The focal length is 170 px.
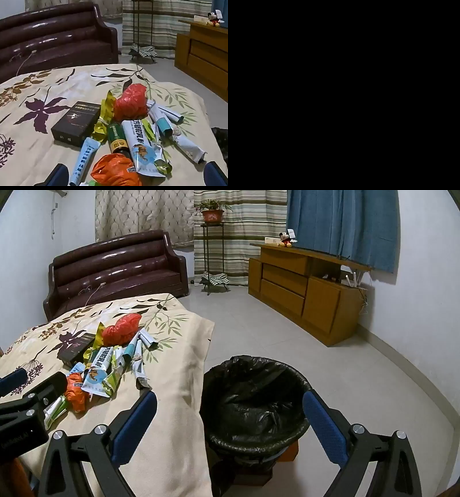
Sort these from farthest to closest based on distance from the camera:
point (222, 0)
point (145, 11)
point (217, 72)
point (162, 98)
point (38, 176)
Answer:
point (145, 11) > point (222, 0) > point (217, 72) > point (162, 98) > point (38, 176)

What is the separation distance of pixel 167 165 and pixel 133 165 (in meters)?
0.045

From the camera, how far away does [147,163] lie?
0.182m

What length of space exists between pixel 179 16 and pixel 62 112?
2432 millimetres

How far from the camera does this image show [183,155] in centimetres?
20.6

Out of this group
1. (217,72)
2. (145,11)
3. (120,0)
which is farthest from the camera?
(120,0)

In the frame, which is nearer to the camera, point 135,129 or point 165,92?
point 135,129

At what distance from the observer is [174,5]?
2130mm

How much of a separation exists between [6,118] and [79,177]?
25.5cm

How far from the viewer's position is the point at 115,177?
0.155 metres

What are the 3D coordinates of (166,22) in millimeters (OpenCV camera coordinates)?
(747, -1088, 2290)

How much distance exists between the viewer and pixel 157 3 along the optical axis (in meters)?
2.216

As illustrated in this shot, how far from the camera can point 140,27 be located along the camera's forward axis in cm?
237.1

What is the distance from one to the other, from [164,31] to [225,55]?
1222 mm

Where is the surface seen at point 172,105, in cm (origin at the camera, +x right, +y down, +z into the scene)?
(11.6, 2.3, 31.7)

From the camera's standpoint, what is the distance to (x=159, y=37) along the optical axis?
7.831 feet

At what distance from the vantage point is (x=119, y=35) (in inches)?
107.45

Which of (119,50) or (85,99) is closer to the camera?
(85,99)

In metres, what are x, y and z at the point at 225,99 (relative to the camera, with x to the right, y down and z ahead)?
(1.088, 0.027, 1.390)

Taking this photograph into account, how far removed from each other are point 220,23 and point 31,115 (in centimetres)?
191.8

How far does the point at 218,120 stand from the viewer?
3.779ft

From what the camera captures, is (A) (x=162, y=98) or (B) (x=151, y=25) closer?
(A) (x=162, y=98)

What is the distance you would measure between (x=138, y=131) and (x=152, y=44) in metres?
2.407
